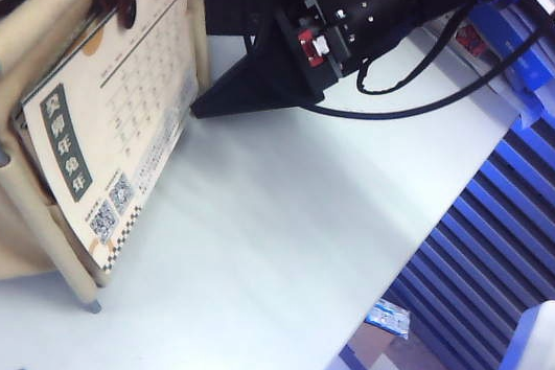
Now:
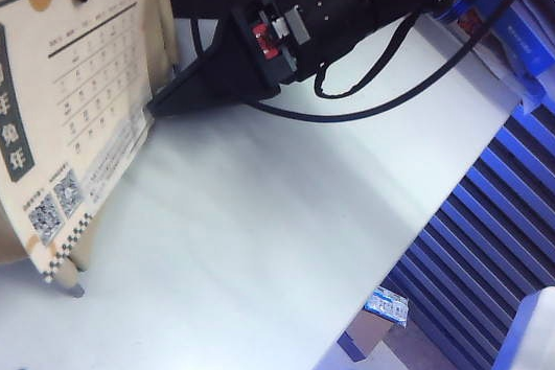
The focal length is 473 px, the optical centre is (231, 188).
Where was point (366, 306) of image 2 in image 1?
[367, 319]
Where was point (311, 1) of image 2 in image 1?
moved
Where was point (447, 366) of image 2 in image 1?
out of view
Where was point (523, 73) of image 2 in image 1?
[521, 88]
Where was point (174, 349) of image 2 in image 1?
[183, 361]
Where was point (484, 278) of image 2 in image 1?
[485, 290]
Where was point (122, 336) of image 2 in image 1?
[133, 348]
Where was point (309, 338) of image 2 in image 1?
[315, 350]
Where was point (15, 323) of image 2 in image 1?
[29, 335]
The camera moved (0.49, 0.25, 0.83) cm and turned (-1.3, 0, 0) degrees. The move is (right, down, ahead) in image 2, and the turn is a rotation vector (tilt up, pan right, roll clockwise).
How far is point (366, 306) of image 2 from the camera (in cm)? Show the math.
Same point in image 1: (367, 319)
Lens distortion: small
With the camera's turn undone = (367, 319) rotated by (1.3, 0, 0) degrees = (366, 308)
Shift in y = 308 - 306 = 2 px, too small to triangulate
Depth by eye: about 108.8 cm
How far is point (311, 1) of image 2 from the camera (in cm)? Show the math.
Same point in image 1: it moved, so can't triangulate
Depth by eye: about 27.7 cm
